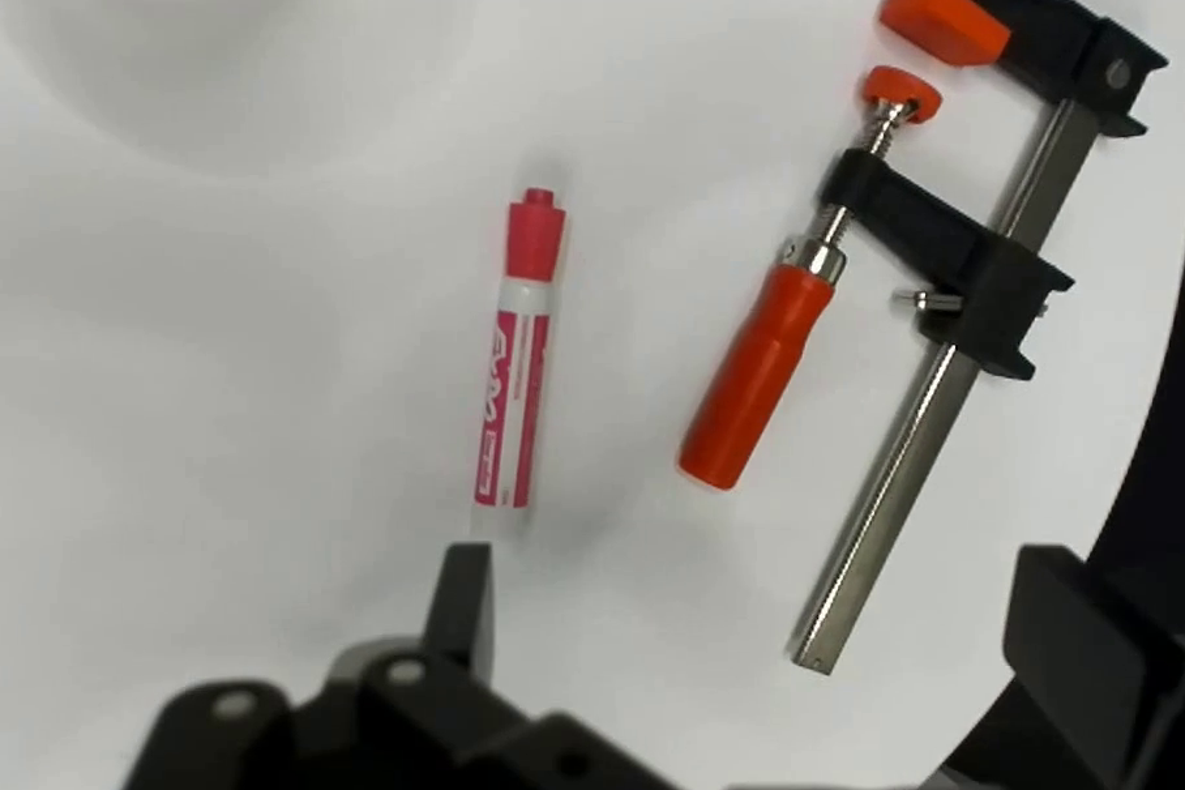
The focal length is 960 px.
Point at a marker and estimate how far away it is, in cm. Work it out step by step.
Position in the image: (516, 388)
Opposite edges: (499, 508), (540, 187)
Span in the image = sqrt((540 - 499)**2 + (508 - 187)**2) = 324 px
Real span ~ 10.7 cm
Distance from the camera = focal length * real span / span in the image = 960 * 10.7 / 324 = 31.7 cm
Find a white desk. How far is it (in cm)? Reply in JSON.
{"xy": [145, 521], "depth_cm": 30.6}
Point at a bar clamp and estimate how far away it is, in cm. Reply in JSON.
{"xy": [984, 298], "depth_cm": 34.9}
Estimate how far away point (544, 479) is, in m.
0.34
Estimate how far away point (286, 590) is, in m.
0.32
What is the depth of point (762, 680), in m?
0.39
